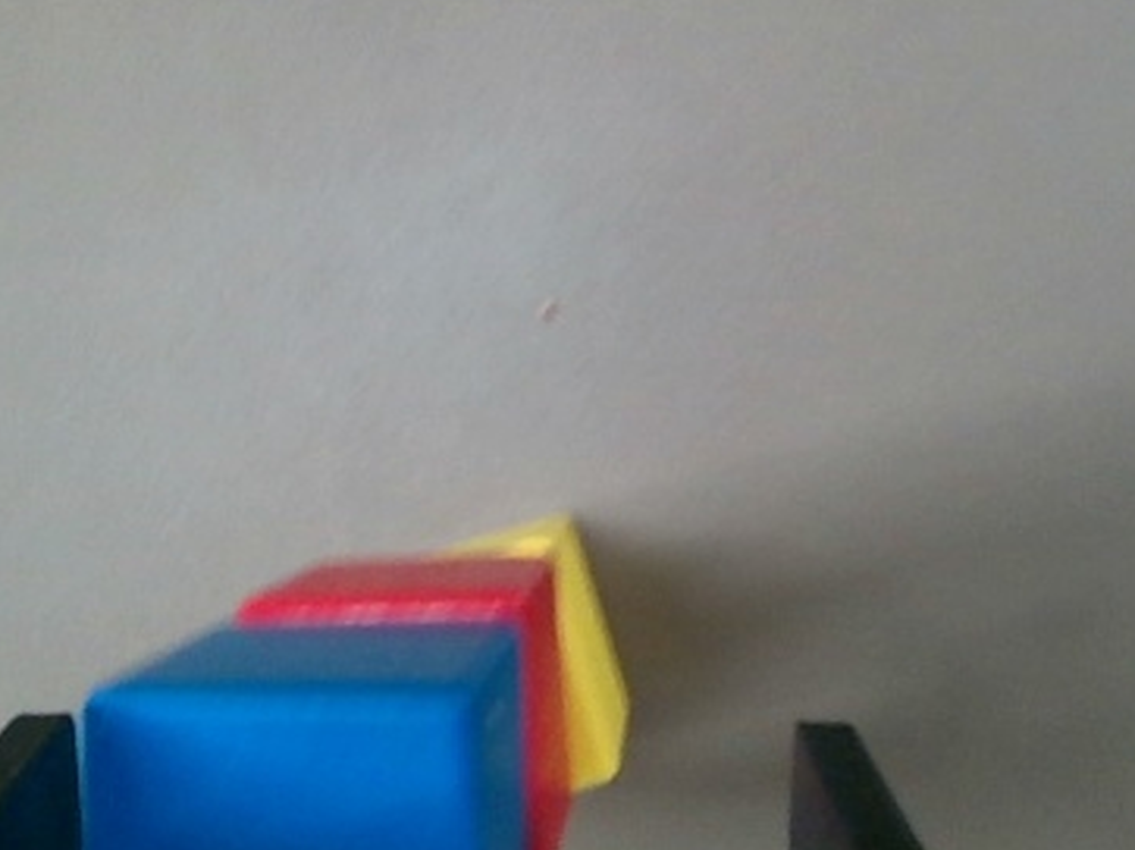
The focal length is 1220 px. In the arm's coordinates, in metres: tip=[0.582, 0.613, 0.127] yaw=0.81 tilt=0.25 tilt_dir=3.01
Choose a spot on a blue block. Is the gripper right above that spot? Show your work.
Blue block: at (318, 842)
Where the gripper would land: (448, 754)
Error right in the image: about -0.010 m
Error up in the image: about -0.003 m
Image right, in the arm's axes = (cos(yaw), sin(yaw)) = (cos(0.81), sin(0.81)) = (0.689, 0.724)
Image up, in the arm's axes = (-sin(yaw), cos(yaw)) = (-0.724, 0.689)
Move = error right * image right + error up * image up = -0.010 * (0.689, 0.724) + (-0.003) * (-0.724, 0.689) = (-0.005, -0.009) m
Target = tip + move = (0.582, 0.613) + (-0.005, -0.009) = (0.577, 0.604) m
Length of the move = sqrt((-0.005)^2 + (-0.009)^2) = 0.010 m
Lined up (within 0.02 m)? 0.010 < 0.02, so yes
